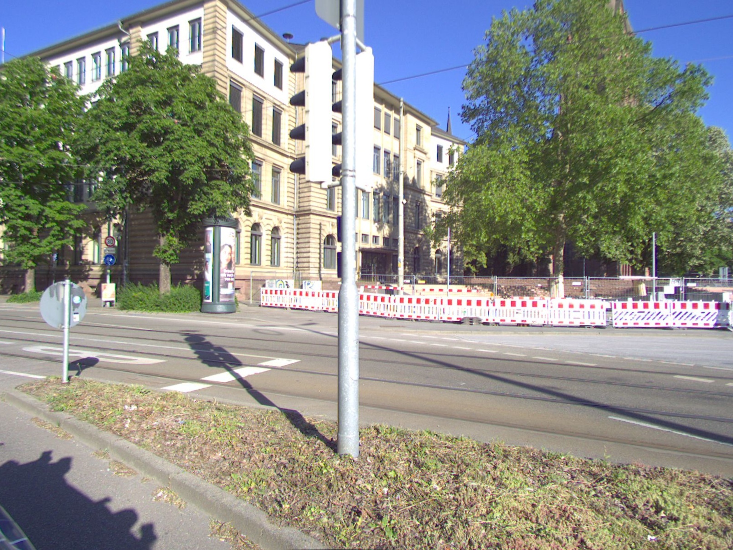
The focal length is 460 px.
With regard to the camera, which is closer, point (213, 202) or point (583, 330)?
point (583, 330)

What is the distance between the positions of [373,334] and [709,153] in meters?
29.5

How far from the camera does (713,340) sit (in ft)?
49.3

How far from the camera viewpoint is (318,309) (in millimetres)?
23129

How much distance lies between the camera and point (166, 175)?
1828cm

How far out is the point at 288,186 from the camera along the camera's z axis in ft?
118

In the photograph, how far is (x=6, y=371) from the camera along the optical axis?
23.5ft

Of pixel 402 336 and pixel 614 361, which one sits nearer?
pixel 614 361

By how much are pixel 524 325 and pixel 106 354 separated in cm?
1597

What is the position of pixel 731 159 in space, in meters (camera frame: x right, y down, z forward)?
(26.27, -8.08, 34.35)

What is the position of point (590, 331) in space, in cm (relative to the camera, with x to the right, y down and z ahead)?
(805, 196, 1690)

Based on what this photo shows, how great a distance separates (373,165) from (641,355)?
9371mm

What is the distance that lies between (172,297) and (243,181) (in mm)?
6549

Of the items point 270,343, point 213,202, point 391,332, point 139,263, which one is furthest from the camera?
point 139,263

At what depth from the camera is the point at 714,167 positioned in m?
31.6

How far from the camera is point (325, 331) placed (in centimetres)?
1523

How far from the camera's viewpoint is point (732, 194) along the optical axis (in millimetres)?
35233

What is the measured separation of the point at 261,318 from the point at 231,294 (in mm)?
2843

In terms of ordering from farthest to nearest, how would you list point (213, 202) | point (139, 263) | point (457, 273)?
point (457, 273) > point (139, 263) > point (213, 202)

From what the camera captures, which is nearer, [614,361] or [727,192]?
[614,361]

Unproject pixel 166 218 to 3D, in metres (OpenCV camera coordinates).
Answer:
(-9.75, -2.66, 21.75)

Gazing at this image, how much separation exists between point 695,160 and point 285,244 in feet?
91.9

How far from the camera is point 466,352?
1031cm
